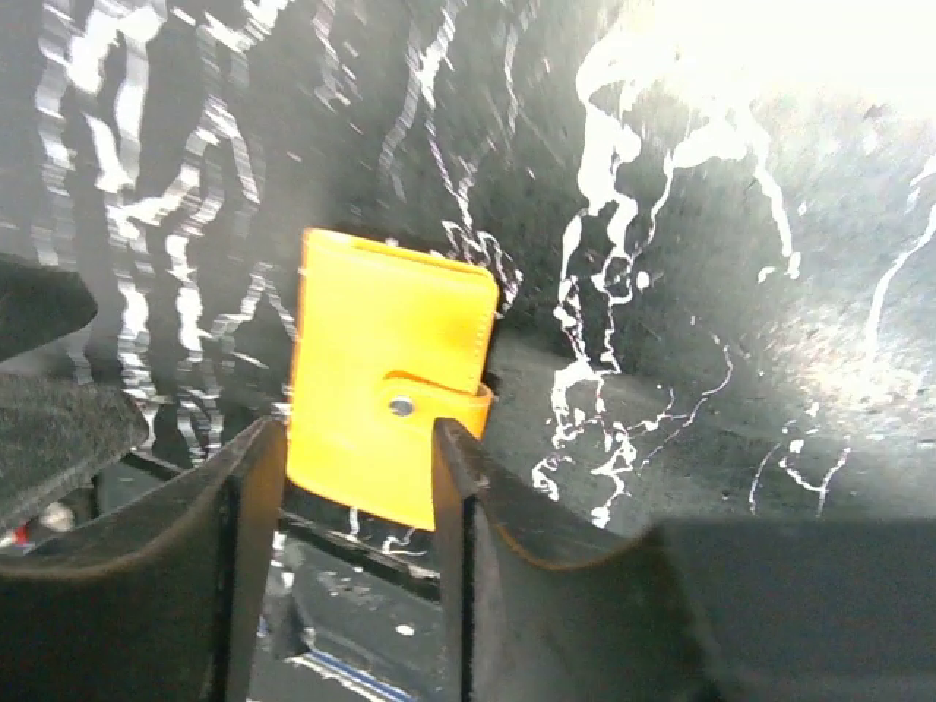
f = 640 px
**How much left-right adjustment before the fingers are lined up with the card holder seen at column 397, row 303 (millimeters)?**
Just about 12 millimeters right.

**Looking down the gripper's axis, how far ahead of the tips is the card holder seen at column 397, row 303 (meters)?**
Roughly 0.079 meters ahead of the tips.

